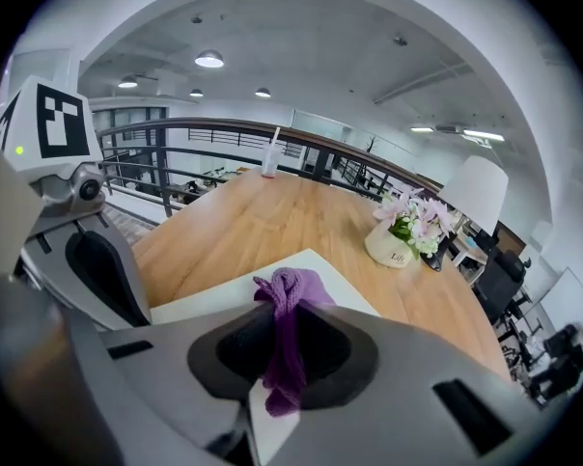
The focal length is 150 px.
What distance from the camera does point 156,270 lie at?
182 mm

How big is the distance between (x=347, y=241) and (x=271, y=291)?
0.325m

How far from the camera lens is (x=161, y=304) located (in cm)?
15.0

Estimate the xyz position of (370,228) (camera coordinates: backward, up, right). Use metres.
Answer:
(-0.485, 0.016, 0.281)

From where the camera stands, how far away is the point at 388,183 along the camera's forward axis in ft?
7.148

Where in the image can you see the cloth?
(287, 288)

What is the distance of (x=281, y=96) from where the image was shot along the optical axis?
398.8cm

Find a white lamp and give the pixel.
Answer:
[473,197]

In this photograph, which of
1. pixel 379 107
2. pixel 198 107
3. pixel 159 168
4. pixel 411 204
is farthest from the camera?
pixel 198 107

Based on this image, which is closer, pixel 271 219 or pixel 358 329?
pixel 358 329

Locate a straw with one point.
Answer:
[275,136]

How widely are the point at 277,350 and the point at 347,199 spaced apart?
0.685 metres

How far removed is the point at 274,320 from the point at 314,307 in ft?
0.099

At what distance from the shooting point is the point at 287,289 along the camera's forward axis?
0.104 metres

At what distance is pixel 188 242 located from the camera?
247 mm

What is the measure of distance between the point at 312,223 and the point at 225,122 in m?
0.830

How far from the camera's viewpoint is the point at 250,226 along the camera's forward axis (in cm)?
33.4

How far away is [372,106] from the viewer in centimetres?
363.0

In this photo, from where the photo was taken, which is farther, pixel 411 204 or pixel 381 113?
pixel 381 113

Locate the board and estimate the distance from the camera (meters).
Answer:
(202, 298), 0.125 meters

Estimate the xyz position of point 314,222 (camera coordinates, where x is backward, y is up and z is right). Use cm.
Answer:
(-41.8, 3.1, 6.6)
